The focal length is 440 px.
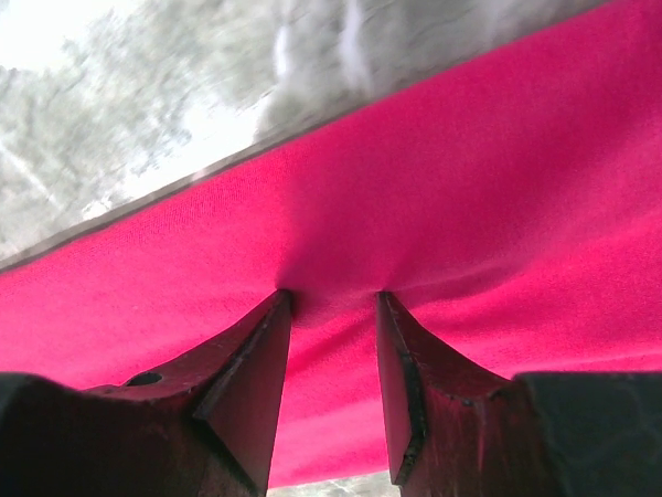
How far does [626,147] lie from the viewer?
108 millimetres

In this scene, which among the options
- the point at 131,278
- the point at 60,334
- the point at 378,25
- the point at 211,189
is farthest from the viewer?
the point at 60,334

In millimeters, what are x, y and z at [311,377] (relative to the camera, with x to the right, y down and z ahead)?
(-8, 54, 182)

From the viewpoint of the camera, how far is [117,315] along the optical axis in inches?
6.36

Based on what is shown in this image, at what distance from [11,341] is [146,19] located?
0.146 meters

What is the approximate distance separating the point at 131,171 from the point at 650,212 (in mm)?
149

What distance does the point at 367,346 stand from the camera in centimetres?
17.0

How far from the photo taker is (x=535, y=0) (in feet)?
0.287

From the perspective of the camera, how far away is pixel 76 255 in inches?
5.53

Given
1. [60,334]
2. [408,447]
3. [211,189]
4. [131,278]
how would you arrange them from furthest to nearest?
[60,334] > [131,278] > [211,189] > [408,447]

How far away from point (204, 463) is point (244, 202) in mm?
75

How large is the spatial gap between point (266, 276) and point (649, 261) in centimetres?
12.5

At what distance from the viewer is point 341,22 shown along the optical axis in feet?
0.302

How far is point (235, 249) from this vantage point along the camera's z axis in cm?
13.8

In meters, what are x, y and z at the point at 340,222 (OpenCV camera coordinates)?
(0.003, -0.008, 0.130)

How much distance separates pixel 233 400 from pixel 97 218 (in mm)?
82

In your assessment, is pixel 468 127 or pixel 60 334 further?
pixel 60 334

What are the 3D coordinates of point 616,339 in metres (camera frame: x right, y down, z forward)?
(0.107, 0.034, 0.157)

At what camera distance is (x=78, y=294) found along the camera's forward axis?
15.4 centimetres

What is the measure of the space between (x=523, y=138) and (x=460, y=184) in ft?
0.065

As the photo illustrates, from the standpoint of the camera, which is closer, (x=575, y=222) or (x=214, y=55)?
(x=214, y=55)

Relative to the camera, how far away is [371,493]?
281mm

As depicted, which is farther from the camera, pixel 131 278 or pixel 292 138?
pixel 131 278
